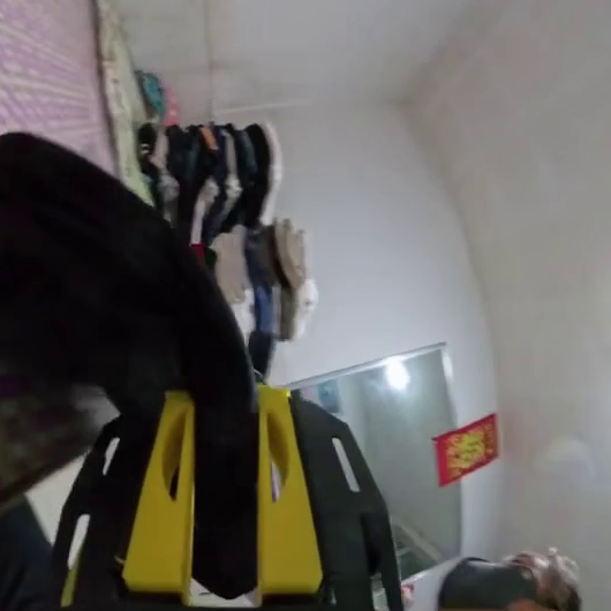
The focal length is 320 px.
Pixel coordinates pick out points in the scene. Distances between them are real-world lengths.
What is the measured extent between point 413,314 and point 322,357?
2.372 ft

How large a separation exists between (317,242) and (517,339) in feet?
5.12

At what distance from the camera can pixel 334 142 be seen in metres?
2.25

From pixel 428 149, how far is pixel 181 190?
2.23 meters

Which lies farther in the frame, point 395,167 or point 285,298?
point 395,167

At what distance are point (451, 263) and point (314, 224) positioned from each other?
1.05m

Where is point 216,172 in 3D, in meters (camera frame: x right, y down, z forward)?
(-0.253, -0.417, 0.951)

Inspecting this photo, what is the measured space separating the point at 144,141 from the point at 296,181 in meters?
1.40

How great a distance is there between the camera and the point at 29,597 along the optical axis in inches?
6.97

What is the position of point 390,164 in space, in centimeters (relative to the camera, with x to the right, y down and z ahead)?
(64.2, -104.7, 233.3)

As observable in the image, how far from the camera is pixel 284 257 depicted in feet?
2.93

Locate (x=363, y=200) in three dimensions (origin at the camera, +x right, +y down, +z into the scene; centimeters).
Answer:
(41.2, -73.1, 224.7)

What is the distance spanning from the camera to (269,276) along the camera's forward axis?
86.0 centimetres

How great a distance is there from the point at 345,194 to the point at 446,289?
0.97 meters

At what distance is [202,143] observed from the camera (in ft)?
3.05

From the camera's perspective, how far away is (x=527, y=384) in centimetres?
206.5

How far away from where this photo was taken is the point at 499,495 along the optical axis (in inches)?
91.03

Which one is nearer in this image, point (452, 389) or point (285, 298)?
point (285, 298)

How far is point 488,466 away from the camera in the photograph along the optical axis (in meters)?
2.28

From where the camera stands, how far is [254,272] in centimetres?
85.4

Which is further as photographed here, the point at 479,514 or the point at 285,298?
the point at 479,514
